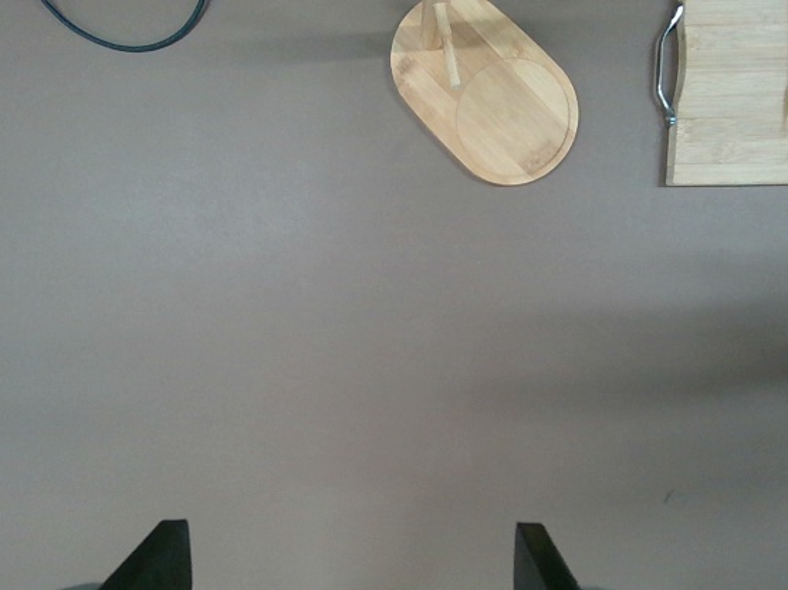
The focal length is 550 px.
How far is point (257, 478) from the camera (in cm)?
65.8
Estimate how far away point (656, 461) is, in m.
0.643
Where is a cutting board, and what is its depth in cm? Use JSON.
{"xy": [506, 124], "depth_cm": 57.9}
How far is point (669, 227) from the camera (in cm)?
60.0
